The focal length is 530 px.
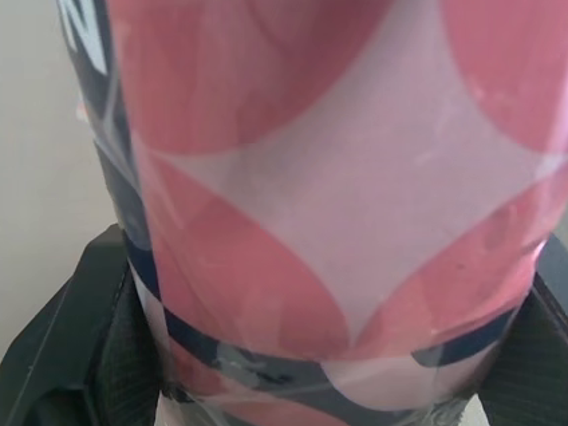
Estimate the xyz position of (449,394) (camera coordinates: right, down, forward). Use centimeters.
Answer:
(2.1, 2.3, 6.7)

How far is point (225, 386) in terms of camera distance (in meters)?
0.063

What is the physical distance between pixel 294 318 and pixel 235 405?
1.7cm

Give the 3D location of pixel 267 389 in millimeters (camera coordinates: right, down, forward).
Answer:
(-2, 20, 61)

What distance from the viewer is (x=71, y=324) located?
61 millimetres

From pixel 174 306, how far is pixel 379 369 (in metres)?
0.024

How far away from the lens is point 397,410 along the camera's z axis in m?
0.064

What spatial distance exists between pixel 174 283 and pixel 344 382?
22 mm

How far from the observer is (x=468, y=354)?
0.064 metres

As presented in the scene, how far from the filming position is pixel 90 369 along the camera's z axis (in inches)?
2.24

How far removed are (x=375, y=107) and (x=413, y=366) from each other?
0.030 metres

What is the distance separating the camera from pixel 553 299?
0.064 m

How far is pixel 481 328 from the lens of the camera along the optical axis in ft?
0.204

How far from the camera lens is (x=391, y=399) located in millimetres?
62

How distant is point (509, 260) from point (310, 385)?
2.6 cm

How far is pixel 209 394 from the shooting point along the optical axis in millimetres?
65

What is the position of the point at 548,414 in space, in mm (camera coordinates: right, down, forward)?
(31, 24, 64)
